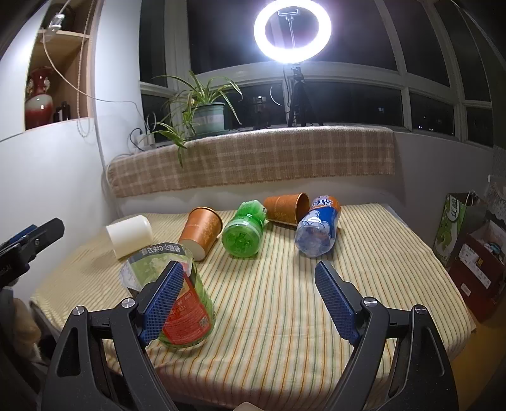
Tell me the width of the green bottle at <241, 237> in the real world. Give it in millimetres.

57 mm

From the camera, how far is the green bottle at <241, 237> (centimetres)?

30.4 cm

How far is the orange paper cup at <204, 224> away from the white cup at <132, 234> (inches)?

6.6 in

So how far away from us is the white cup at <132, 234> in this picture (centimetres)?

35.0 cm

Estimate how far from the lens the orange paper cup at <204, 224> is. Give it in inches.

13.1 in

